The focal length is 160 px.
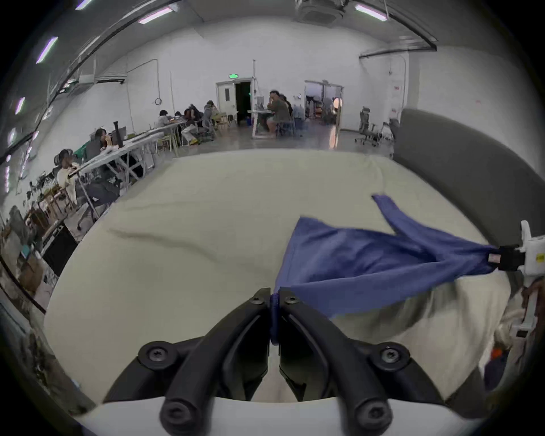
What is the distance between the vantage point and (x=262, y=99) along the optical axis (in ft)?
16.919

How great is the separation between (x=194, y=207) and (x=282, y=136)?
4.317 m

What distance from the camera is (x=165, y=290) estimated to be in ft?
0.947

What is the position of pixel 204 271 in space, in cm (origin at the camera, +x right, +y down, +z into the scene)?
(-15.5, 12.2, 33.6)

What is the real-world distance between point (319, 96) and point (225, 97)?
3797 millimetres

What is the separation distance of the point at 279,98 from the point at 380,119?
589.0 cm

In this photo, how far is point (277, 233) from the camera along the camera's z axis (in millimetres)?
437

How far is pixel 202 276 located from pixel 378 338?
1.266 ft

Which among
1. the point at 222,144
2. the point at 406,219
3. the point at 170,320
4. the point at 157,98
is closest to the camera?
the point at 170,320

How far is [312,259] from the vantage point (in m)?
0.324

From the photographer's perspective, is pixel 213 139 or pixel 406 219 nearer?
pixel 406 219

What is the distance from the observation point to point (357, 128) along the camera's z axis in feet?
19.963

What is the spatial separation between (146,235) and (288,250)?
45.3 centimetres

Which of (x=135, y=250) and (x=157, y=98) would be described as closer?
(x=135, y=250)

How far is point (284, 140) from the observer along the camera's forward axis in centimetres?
371.8

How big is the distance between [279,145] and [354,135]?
4.045 metres

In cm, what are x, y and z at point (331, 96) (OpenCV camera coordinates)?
(249.5, -515.4, 529.6)

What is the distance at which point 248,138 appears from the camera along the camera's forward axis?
4.043 m

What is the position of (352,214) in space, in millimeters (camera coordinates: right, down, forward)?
(269, -14, 501)

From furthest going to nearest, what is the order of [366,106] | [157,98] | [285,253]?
[366,106]
[157,98]
[285,253]

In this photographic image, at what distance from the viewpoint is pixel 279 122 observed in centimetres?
349.0

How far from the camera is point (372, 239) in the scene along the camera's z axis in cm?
35.7

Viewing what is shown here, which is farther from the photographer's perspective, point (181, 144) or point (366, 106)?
point (366, 106)
